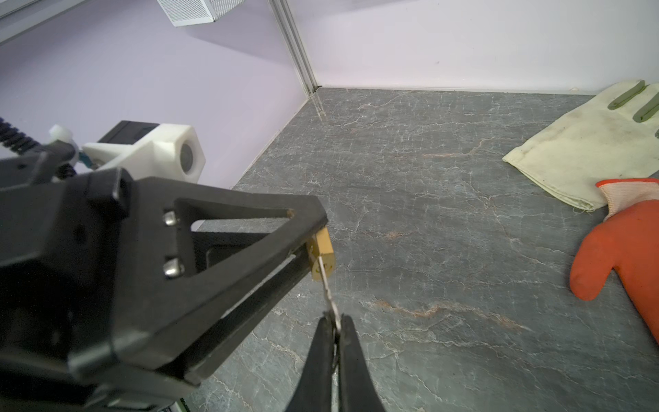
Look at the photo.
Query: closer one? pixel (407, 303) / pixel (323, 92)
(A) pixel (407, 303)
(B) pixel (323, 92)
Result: (A)
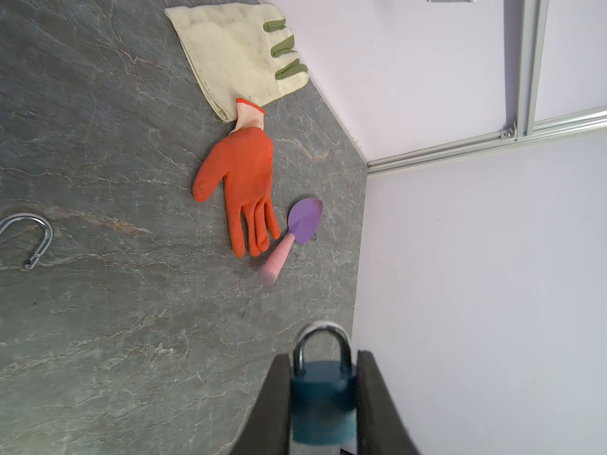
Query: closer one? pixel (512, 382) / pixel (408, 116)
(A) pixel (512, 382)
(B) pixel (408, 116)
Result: (A)
